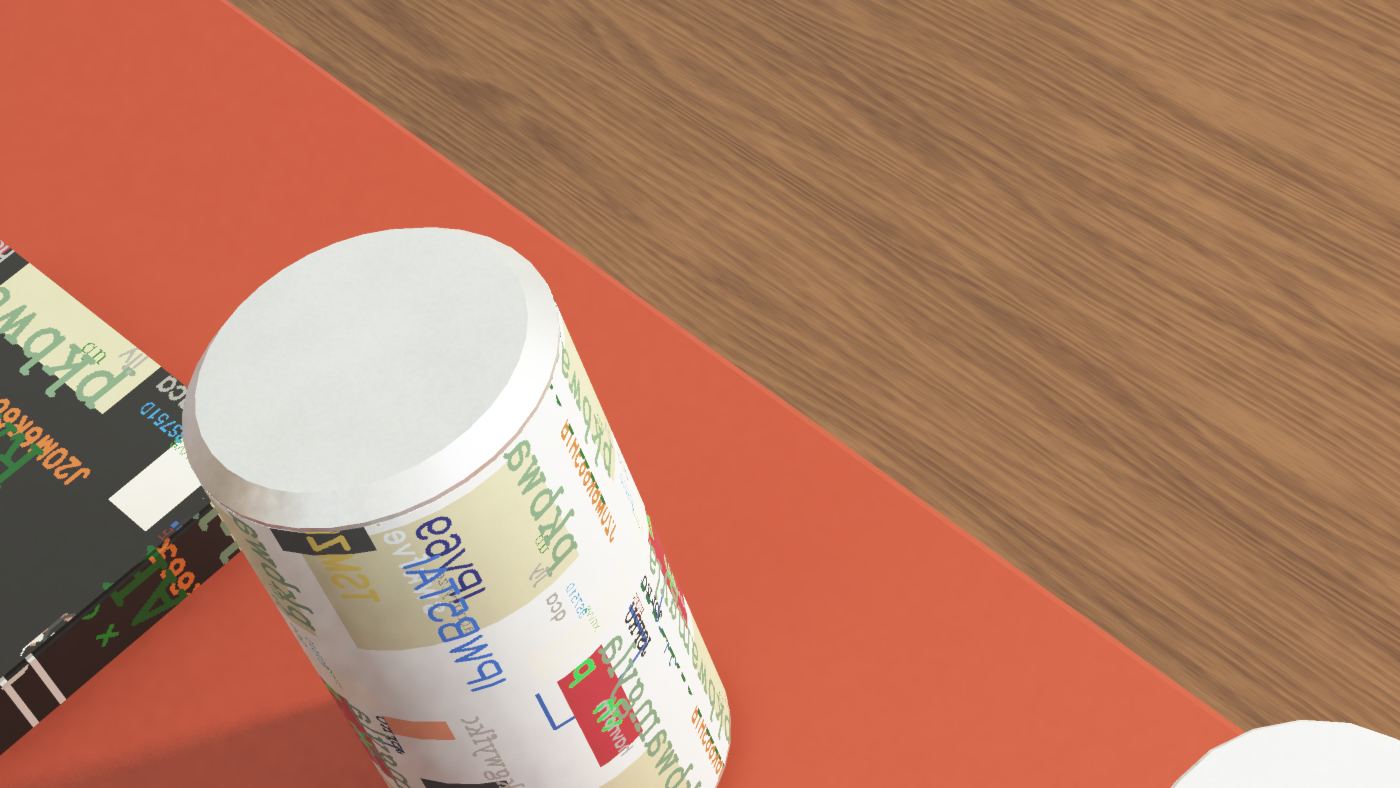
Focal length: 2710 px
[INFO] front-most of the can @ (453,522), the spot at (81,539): The can @ (453,522).
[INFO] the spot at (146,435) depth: 604 millimeters.
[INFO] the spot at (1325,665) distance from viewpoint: 1232 millimeters.
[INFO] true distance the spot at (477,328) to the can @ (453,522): 33 millimeters.
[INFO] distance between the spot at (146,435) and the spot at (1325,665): 757 millimeters.
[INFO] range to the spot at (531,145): 1615 millimeters.
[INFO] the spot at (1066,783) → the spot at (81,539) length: 223 millimeters.
